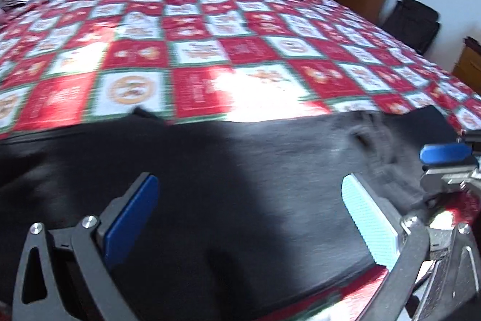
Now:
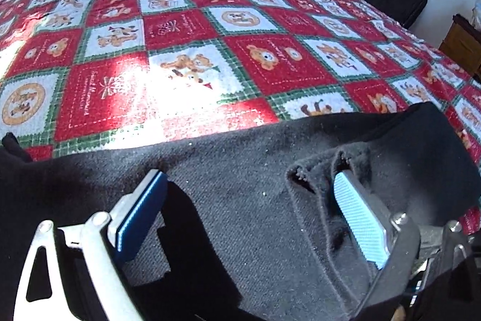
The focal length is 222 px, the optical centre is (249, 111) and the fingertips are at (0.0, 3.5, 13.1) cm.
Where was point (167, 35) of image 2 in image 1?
[243, 55]
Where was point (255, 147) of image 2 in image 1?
[325, 125]
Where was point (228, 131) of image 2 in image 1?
[311, 115]
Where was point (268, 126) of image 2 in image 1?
[331, 114]
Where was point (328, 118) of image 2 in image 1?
[364, 113]
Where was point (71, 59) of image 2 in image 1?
[167, 63]
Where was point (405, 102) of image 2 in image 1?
[415, 108]
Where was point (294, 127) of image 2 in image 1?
[346, 116]
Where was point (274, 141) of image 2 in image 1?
[335, 123]
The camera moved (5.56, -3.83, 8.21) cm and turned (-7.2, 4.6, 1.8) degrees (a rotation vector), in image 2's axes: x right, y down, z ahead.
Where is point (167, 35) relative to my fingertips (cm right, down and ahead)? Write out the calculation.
Match in image 1: (243, 55)
Lens distortion: too large to triangulate
Estimated depth ≈ 23.1 cm
Right of the camera ≈ -9.4 cm
Down from the camera ≈ -8.6 cm
Offset = (right, down, depth) - fingertips = (-9.4, -8.6, 23.1) - (0.0, 3.5, 13.1) = (-9.4, -12.1, 10.0) cm
Is that point where the fingertips would close? no
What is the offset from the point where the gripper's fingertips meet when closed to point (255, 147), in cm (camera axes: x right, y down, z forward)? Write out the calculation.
Match in image 1: (325, 125)
Lens distortion: small
Without the rotation = (325, 125) rotated by (7.2, -4.6, -1.8) degrees = (306, 95)
Disparity in y = 95 - 147 = -52 px
Pixels from centre = 95 - 111 = -16 px
Depth = (focal length × move down - pixels from centre × move ahead) / disparity = (222 × (-3.83) - (-16) × 8.21) / (-52) = (-850.26 - (-131.36)) / (-52) = -718.9 / (-52) = 13.8 cm
Right of the camera = (x - centre x) × depth / focal length = (255 - 249) × 13.8 / 222 = 0.4 cm
Down from the camera = (y - centre y) × depth / focal length = (147 - 111) × 13.8 / 222 = 2.2 cm
Offset = (right, down, depth) - fingertips = (0.4, 2.2, 13.8) - (0.0, 3.5, 13.1) = (0.4, -1.3, 0.7) cm
Is that point where the fingertips would close? maybe
